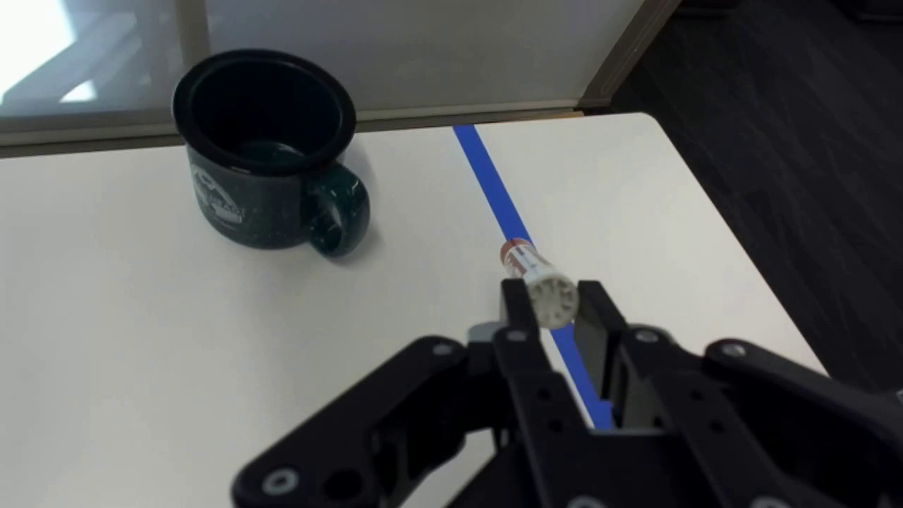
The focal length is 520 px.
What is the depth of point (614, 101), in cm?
192.0
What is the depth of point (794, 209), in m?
1.929
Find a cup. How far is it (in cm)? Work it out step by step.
Location: (262, 106)
Opposite edges: (253, 49), (285, 247)
Span in pixels = √((285 − 253)² + (247 − 49)²) = 201 px
True span ≈ 12.7 cm
Distance from the camera = focal length × true span ÷ span in pixels = 520 × 12.7 ÷ 201 = 32.9 cm
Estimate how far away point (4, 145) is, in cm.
110.8
